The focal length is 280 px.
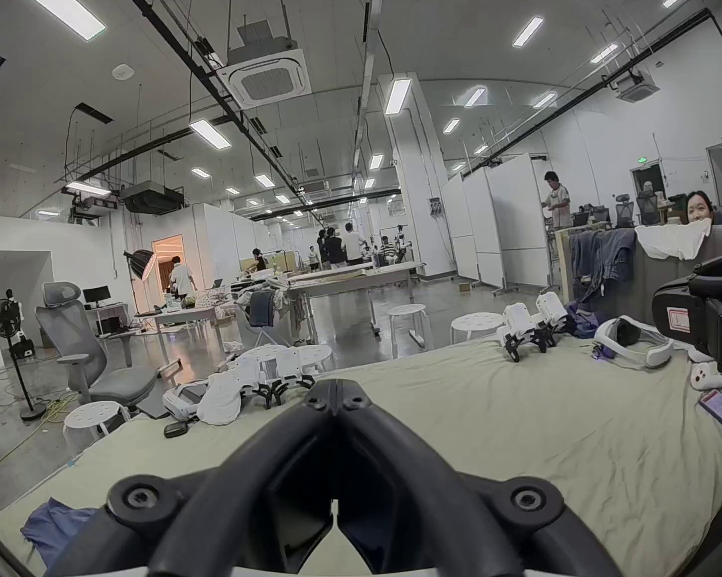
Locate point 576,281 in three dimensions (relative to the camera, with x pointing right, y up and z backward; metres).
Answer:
(0.962, 0.003, -1.029)

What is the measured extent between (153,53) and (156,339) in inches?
218.76

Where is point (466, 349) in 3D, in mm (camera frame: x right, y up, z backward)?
(440, -260, -1115)

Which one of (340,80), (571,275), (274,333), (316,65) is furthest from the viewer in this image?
(340,80)

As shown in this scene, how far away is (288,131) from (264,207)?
222.7 cm

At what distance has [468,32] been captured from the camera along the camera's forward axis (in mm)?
3939

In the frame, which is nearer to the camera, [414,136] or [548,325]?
[548,325]

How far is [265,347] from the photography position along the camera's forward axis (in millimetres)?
1748

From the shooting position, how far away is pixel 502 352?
1.000 metres

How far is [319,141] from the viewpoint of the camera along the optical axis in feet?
23.829

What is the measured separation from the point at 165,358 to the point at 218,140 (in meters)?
3.712

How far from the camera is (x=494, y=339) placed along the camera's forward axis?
1.135 m

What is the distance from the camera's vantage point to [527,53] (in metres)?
4.587

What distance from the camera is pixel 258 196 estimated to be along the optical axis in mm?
7185

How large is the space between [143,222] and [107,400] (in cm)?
713.8

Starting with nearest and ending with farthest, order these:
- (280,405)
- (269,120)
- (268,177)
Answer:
(280,405), (269,120), (268,177)

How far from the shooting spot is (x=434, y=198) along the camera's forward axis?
608.7cm

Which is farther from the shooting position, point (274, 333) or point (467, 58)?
point (467, 58)

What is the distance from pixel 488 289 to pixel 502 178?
1.753m

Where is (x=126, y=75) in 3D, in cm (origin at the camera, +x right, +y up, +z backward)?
(-244.3, 219.4, -164.5)

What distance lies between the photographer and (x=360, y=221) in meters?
7.363

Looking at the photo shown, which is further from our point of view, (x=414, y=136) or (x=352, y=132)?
(x=352, y=132)

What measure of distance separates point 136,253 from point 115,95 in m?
3.866
